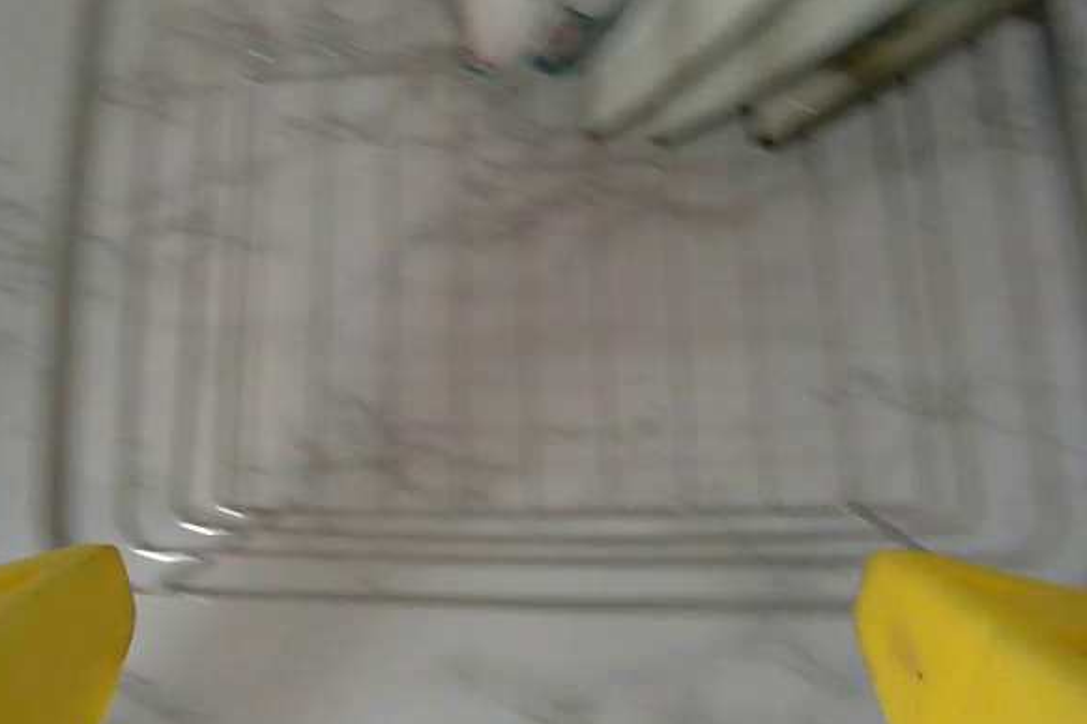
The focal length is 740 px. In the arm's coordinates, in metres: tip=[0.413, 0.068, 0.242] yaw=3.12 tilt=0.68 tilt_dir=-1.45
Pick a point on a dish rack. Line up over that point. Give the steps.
Dish rack: at (403, 341)
Where the gripper would land: (559, 513)
Gap right in the picture ~ -0.069 m
Gap up in the picture ~ 0.076 m
Picture right, in the arm's axes = (cos(yaw), sin(yaw)) = (cos(3.12), sin(3.12)) = (-1.000, 0.022)
Picture up, in the arm's axes = (-sin(yaw), cos(yaw)) = (-0.022, -1.000)
Move = gap right * picture right + gap up * picture up = -0.069 * (-1.000, 0.022) + 0.076 * (-0.022, -1.000) = (0.067, -0.078) m
New position = tip + move = (0.413, 0.068) + (0.067, -0.078) = (0.480, -0.010) m
Distance to move = sqrt(0.067**2 + (-0.078)**2) = 0.103 m
Already lined up (within 0.02 m)? 0.103 >= 0.02, so no
